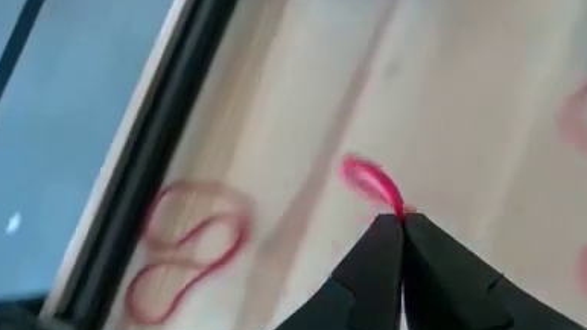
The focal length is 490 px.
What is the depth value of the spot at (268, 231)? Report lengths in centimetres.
Roughly 27.1 cm.

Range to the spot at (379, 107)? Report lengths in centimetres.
Roughly 25.7 cm.

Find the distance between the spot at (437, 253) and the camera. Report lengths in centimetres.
Roughly 8.1 cm.

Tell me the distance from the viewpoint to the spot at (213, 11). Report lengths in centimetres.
Roughly 29.0 cm.

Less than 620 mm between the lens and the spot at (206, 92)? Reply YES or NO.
YES.

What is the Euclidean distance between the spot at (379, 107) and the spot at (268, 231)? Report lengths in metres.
Roughly 0.089 m.

